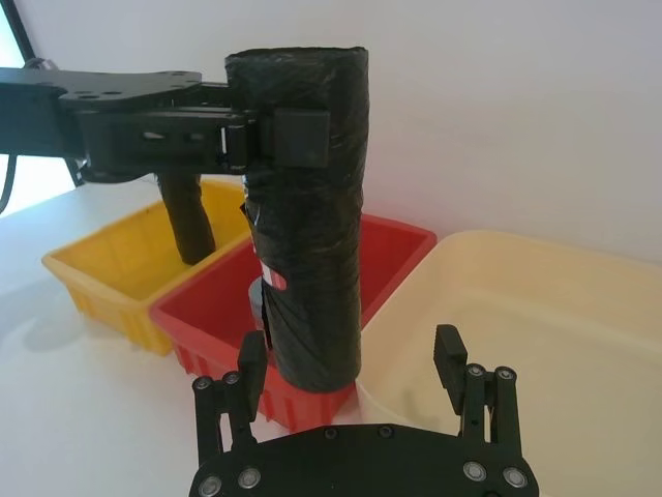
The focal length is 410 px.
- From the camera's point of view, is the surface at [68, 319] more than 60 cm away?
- No.
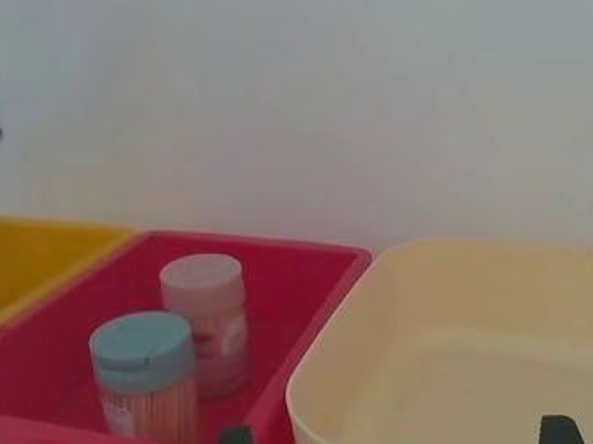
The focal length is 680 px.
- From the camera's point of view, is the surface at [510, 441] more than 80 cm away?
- No.
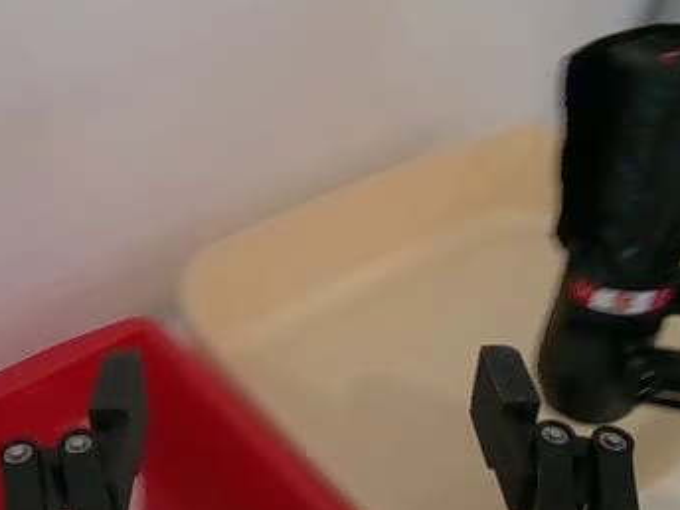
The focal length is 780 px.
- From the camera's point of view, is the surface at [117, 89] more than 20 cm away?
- Yes.
